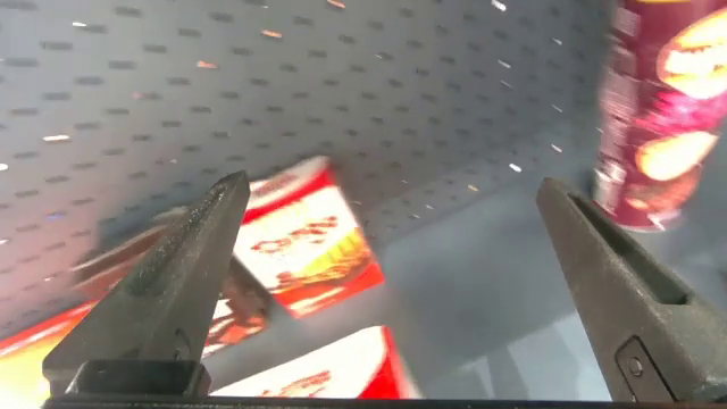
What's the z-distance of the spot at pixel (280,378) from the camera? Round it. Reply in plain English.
Measured from the camera, the spot at pixel (280,378) is 20 cm away.
